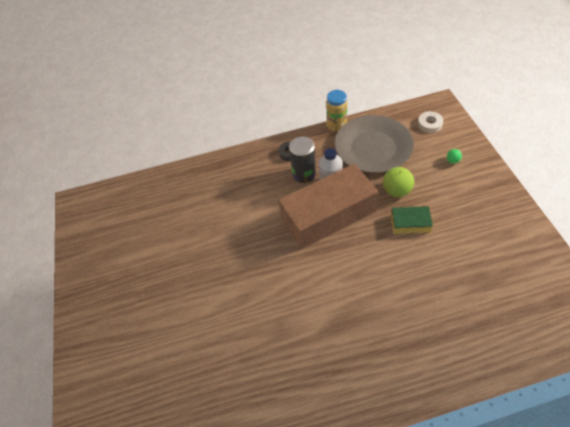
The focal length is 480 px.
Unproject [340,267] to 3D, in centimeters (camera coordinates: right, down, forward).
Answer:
(13.6, 13.2, 115.2)

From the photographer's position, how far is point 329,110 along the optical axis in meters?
1.349

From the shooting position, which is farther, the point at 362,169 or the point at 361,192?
the point at 362,169

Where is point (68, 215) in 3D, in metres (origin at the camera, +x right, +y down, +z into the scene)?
(-0.598, 0.007, 1.314)

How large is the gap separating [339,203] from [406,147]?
318 mm

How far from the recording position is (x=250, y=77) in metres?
2.687

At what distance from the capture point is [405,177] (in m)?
1.206

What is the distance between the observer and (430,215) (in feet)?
3.863

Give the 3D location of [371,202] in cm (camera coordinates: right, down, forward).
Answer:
(21.8, -2.9, 118.8)

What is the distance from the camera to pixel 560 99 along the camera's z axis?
2.388 m

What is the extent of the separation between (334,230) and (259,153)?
35.3 cm

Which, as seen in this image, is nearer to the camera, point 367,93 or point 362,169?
point 362,169

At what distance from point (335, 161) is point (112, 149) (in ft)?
5.316

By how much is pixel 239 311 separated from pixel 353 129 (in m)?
0.637

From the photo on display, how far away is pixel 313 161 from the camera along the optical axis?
1.258 metres

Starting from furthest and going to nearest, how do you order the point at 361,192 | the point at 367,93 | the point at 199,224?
the point at 367,93 > the point at 199,224 > the point at 361,192

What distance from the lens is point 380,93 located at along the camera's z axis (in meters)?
2.522

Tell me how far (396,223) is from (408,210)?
54mm

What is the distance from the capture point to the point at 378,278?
1127 mm

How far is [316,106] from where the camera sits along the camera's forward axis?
2506mm

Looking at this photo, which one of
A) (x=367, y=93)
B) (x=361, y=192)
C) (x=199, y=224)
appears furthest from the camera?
(x=367, y=93)

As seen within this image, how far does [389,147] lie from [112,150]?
5.309ft
